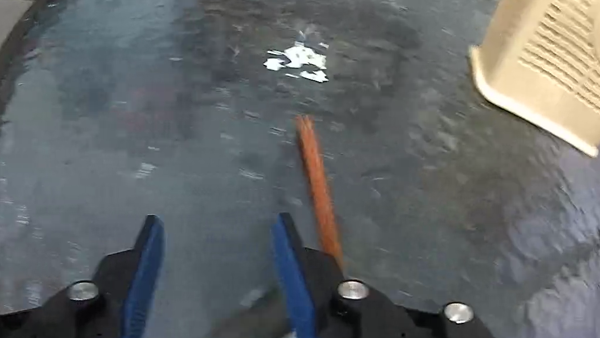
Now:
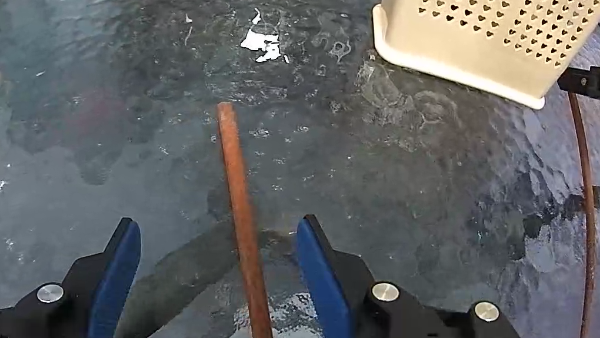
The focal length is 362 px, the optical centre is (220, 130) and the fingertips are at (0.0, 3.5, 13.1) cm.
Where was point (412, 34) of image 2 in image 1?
[509, 78]
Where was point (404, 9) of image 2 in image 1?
[508, 57]
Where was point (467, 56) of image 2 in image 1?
[548, 104]
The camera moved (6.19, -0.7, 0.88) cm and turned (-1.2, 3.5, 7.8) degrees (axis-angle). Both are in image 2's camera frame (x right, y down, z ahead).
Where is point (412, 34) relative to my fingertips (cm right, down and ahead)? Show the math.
Same point in image 1: (509, 78)
Lens distortion: too large to triangulate
Estimated depth ~ 17.5 cm
Right of the camera ~ 10.7 cm
Down from the camera ~ -5.3 cm
Offset = (right, down, depth) - fingertips = (10.7, -5.3, 17.5) - (0.0, 3.5, 13.1) = (10.7, -8.8, 4.4) cm
Would closing now pinch that exact spot? no
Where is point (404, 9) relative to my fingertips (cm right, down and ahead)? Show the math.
Same point in image 1: (508, 57)
Lens distortion: too large to triangulate
Estimated depth ~ 16.6 cm
Right of the camera ~ 9.8 cm
Down from the camera ~ -6.4 cm
Offset = (right, down, depth) - fingertips = (9.8, -6.4, 16.6) - (0.0, 3.5, 13.1) = (9.8, -9.9, 3.5) cm
Would closing now pinch that exact spot? no
